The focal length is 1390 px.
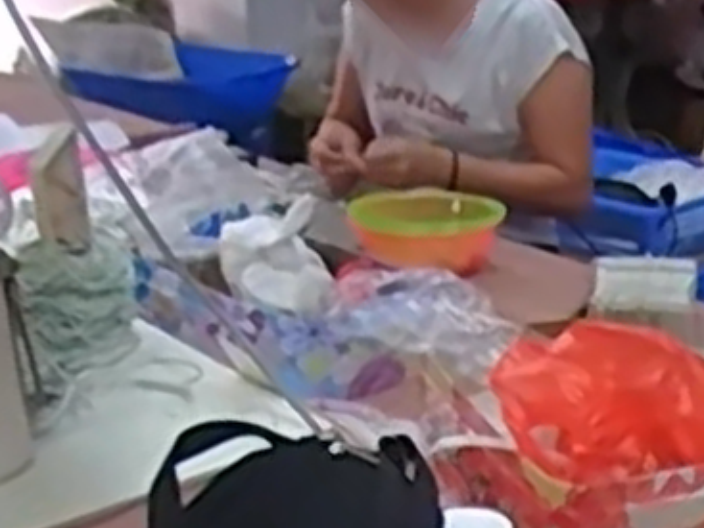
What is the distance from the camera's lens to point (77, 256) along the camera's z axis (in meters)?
1.164

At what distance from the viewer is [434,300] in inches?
48.43

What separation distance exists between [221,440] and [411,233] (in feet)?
2.690

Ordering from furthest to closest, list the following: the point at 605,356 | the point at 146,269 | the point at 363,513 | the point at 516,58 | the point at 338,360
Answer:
the point at 516,58 > the point at 146,269 > the point at 338,360 > the point at 605,356 > the point at 363,513

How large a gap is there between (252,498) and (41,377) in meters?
0.365

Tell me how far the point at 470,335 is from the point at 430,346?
5.2 centimetres

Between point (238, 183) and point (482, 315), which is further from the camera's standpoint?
point (238, 183)

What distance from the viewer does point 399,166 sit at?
1.879 m

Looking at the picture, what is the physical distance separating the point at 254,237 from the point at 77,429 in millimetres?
399

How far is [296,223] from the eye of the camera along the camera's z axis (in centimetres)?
140.9

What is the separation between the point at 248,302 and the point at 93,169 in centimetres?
39.6

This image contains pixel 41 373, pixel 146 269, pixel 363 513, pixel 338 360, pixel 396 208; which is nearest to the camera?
pixel 363 513

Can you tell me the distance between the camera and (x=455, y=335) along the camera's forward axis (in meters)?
1.210

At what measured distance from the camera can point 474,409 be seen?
1189 millimetres

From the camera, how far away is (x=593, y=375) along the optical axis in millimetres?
1015

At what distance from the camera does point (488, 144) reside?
6.427 feet

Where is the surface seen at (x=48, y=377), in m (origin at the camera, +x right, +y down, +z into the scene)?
(-0.245, 0.094, 1.176)

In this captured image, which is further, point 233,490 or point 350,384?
point 350,384

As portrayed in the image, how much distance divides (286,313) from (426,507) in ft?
1.595

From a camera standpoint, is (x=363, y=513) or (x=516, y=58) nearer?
(x=363, y=513)

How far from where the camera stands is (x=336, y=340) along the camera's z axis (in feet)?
4.313

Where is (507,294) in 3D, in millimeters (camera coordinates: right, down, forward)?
(183, 36, 1629)

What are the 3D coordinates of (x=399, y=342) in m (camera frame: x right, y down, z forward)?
(0.042, 0.068, 1.211)
